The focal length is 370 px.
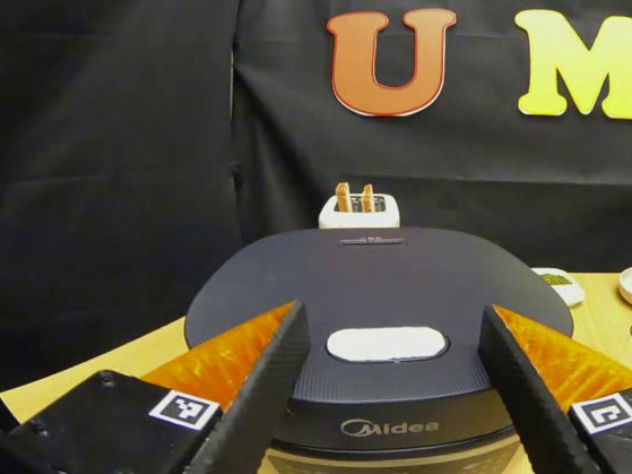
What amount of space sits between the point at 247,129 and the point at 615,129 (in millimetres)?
893

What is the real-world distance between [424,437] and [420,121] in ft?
2.387

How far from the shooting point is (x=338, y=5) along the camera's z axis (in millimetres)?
718

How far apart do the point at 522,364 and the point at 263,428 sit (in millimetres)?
87

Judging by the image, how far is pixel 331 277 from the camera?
0.219 meters

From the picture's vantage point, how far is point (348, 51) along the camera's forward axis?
29.07 inches

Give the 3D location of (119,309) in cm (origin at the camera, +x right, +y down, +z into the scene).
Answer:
(-49.3, 21.7, 77.7)

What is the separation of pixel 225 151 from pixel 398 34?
1.764 feet

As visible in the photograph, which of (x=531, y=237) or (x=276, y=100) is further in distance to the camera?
(x=276, y=100)

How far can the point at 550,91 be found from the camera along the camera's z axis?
585mm

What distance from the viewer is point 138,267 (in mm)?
801

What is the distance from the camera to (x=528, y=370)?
9.6 cm

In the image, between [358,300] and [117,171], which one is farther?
[117,171]

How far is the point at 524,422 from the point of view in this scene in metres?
0.088

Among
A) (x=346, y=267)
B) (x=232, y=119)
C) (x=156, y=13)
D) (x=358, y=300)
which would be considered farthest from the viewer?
(x=232, y=119)

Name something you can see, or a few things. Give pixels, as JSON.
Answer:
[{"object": "closed rice cooker", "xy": [378, 332]}]

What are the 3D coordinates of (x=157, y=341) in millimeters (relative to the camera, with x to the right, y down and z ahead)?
(-218, 162, 433)

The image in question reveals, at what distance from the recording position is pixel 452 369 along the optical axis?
0.134m
